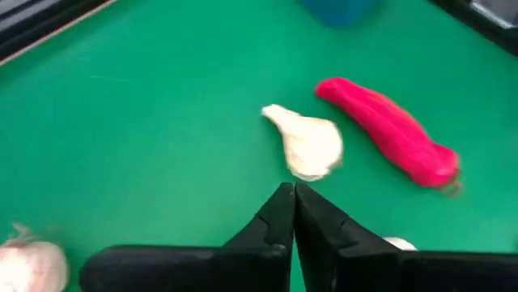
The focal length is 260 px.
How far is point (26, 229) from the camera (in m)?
0.16
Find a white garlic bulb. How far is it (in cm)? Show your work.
Position in the image: (308, 146)
Edge pixels: (283, 147), (333, 123)
Size in pixels = √((333 - 283)² + (147 - 123)²) = 55 px
Physical size ≈ 4.0 cm
Distance from the camera = focal length × physical size / size in pixels = 260 × 4.0 / 55 = 18.9 cm
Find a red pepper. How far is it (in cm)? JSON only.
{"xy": [386, 130], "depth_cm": 20.3}
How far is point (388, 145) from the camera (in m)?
0.21
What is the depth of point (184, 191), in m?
0.18
